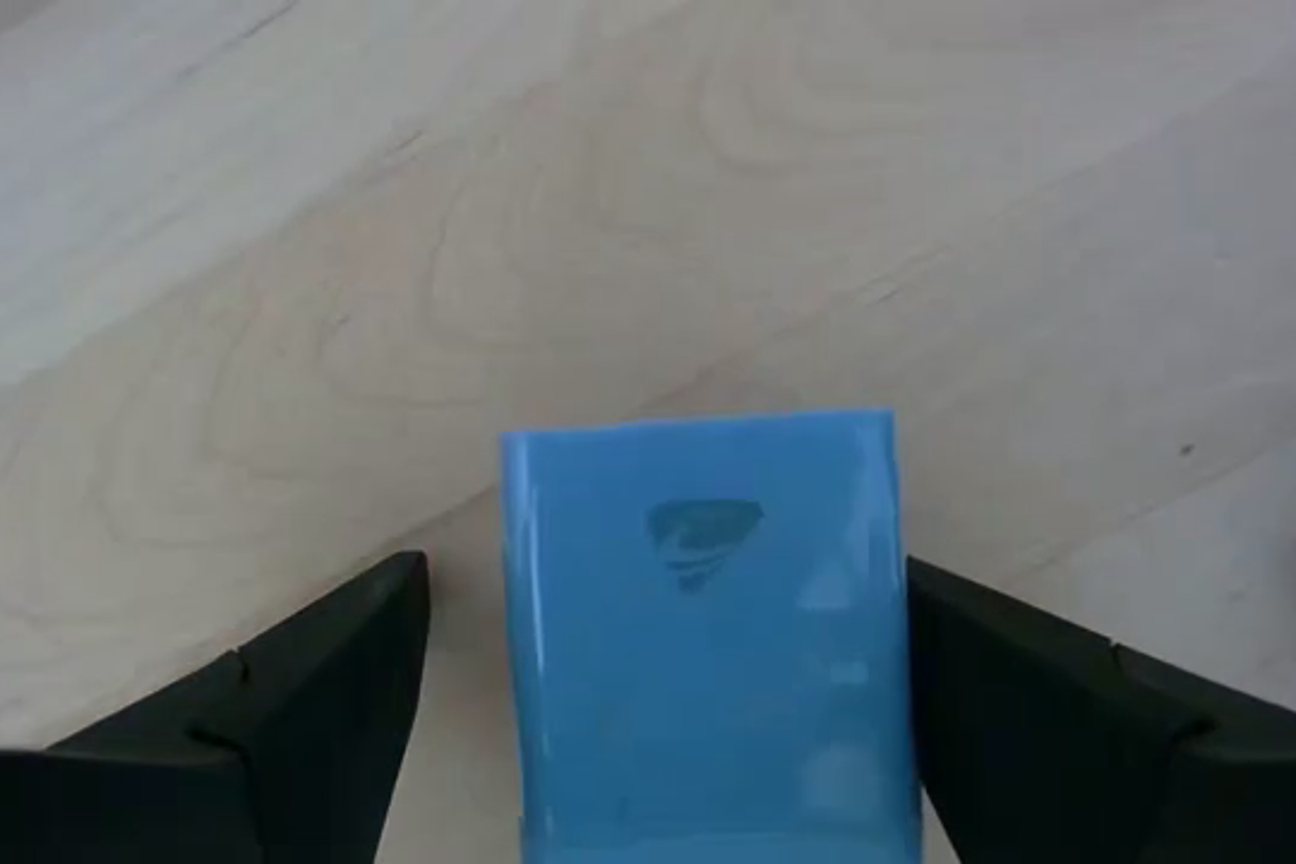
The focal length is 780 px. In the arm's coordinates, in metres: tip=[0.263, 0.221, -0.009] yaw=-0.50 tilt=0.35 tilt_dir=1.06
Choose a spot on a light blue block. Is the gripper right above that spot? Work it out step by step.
Light blue block: at (709, 596)
Where the gripper would land: (639, 575)
Error right in the image ≈ 0.004 m
Error up in the image ≈ 0.002 m
Image right, in the arm's axes = (cos(yaw), sin(yaw)) = (cos(-0.50), sin(-0.50)) = (0.878, -0.479)
Image up, in the arm's axes = (-sin(yaw), cos(yaw)) = (0.479, 0.878)
Move = error right × image right + error up × image up = 0.004 × (0.878, -0.479) + 0.002 × (0.479, 0.878) = (0.004, 0.000) m
Target = tip + move = (0.263, 0.221) + (0.004, 0.000) = (0.267, 0.221) m
Length of the move = √(0.004² + 0.000²) = 0.004 m
Lined up (within 0.02 m)? 0.004 < 0.02, so yes
